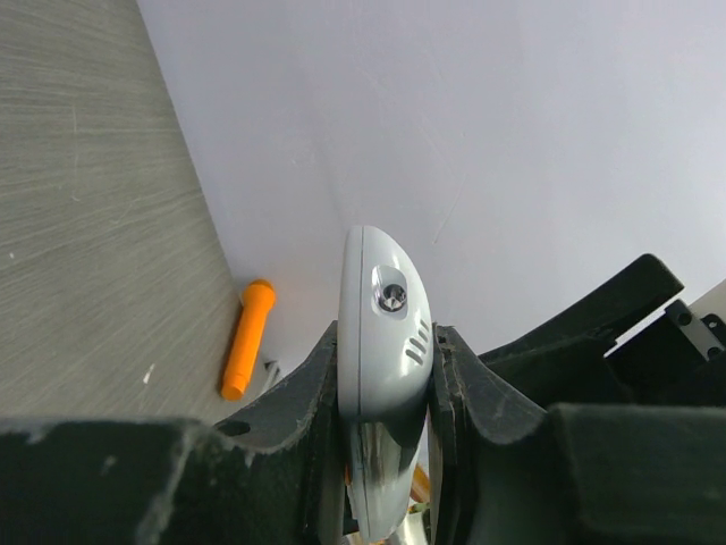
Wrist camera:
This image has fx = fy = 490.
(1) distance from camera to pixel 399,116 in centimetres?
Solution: About 71.0cm from the camera.
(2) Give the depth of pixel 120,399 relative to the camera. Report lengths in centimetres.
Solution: That's 42.5cm.
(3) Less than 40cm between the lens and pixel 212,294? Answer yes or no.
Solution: No.
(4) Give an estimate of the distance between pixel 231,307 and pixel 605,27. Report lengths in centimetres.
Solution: They're about 66.2cm apart.
